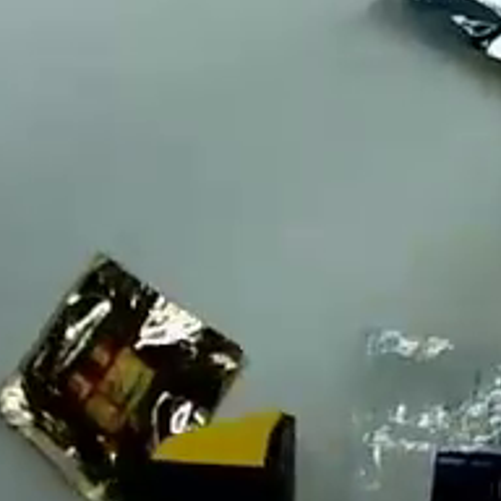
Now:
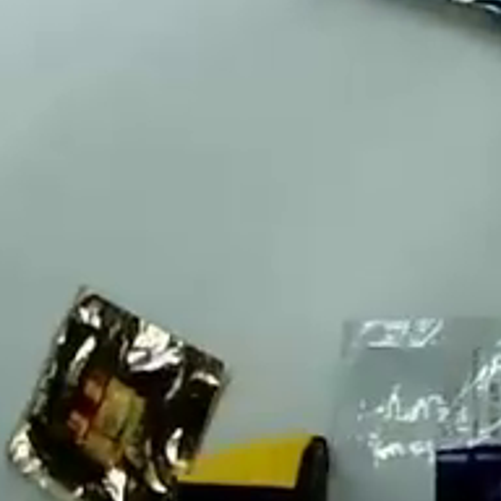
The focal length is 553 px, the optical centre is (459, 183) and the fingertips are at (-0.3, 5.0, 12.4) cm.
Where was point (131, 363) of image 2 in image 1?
[144, 334]
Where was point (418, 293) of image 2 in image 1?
[424, 312]
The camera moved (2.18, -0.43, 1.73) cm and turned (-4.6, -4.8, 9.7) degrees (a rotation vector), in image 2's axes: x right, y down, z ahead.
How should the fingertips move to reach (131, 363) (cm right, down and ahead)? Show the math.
Same point in image 1: (144, 334)
Lens distortion: too large to triangulate
Estimated depth ≈ 13.2 cm
Right of the camera ≈ -9.4 cm
Down from the camera ≈ 5.2 cm
Offset = (right, down, depth) - fingertips = (-9.4, 5.2, 13.2) - (-0.3, 5.0, 12.4) = (-9.1, 0.2, 0.8) cm
Would the fingertips close on that exact spot? no
